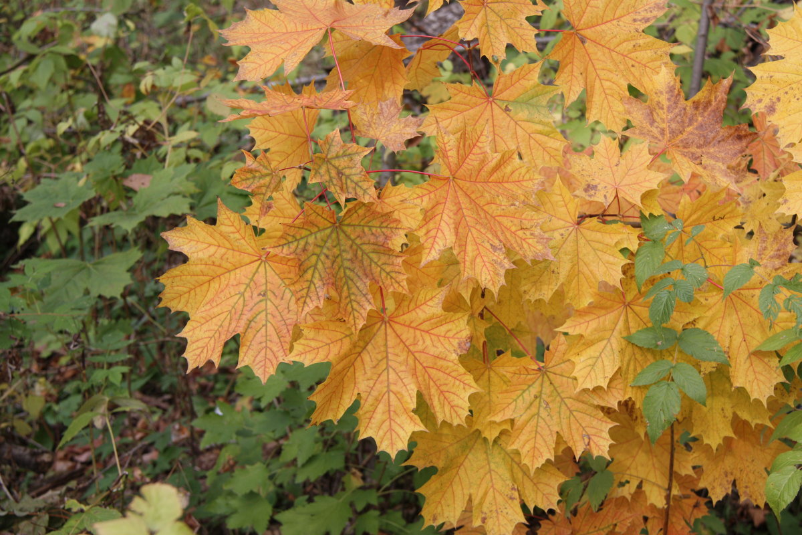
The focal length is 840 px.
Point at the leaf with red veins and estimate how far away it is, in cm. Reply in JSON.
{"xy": [480, 208], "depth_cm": 73.0}
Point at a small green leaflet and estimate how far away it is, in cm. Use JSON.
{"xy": [661, 407], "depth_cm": 72.0}
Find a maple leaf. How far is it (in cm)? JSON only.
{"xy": [231, 293], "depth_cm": 73.9}
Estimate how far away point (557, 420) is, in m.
0.78
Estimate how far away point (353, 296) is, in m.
0.69
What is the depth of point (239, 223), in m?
0.74
